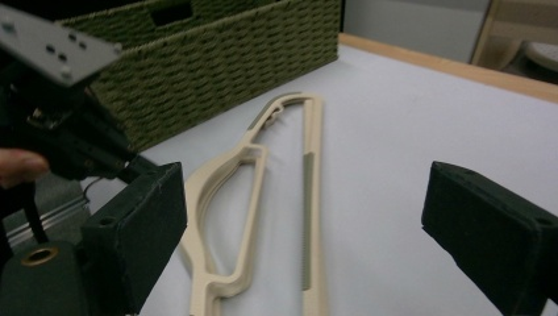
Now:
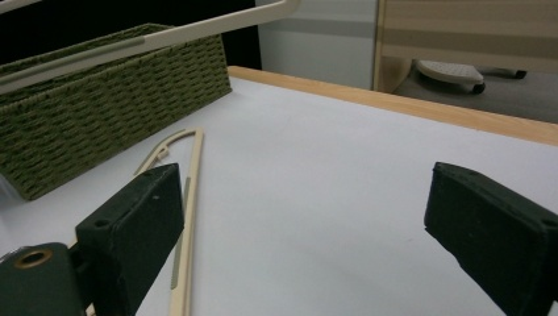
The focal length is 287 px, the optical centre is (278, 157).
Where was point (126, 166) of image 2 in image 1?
[229, 130]
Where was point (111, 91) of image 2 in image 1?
[223, 45]
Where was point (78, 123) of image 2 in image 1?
[188, 76]
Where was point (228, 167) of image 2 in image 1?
[347, 148]
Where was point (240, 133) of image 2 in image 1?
[355, 109]
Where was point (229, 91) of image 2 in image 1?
[335, 59]
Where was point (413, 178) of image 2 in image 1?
out of view
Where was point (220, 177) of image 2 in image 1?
[339, 158]
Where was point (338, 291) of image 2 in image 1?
out of view
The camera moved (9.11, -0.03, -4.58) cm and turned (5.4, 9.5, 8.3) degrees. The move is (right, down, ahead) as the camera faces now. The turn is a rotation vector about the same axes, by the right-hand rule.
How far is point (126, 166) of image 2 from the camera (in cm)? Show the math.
Same point in image 1: (229, 130)
Lens distortion: small
Without the rotation = (229, 130) rotated by (-5.4, -9.5, -8.3) degrees = (177, 168)
Parallax in x = 177 - 126 = 51 px
Pixels from centre = 177 - 278 = -101 px
Depth = (focal length · move right - pixels from centre · move ahead) / parallax = (287 · 9.11 - (-101) · (-4.58)) / 51 = (2614.57 - 462.58) / 51 = 2151.99 / 51 = 42.2 cm
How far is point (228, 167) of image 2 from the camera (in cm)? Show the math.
Same point in image 1: (347, 148)
Lens distortion: small
Without the rotation = (347, 148) rotated by (-5.4, -9.5, -8.3) degrees = (298, 169)
Parallax in x = 298 - 228 = 70 px
Pixels from centre = 298 - 278 = 20 px
Depth = (focal length · move right - pixels from centre · move ahead) / parallax = (287 · 9.11 - 20 · (-4.58)) / 70 = (2614.57 - (-91.6)) / 70 = 2706.17 / 70 = 38.7 cm
